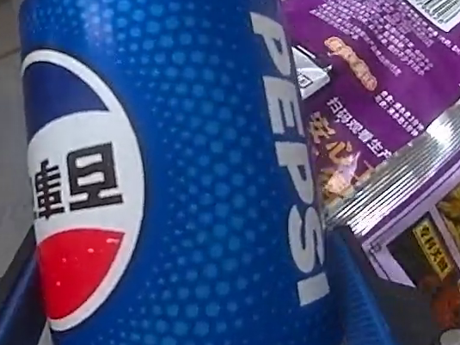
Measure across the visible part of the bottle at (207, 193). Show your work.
True span ≈ 5.6 cm
Endpoints: (34, 225), (312, 174)
Span in pixels = √((312 − 34)² + (225 − 174)²) = 283 px
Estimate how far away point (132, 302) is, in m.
0.088
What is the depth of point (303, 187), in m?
0.101
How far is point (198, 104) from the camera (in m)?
0.094
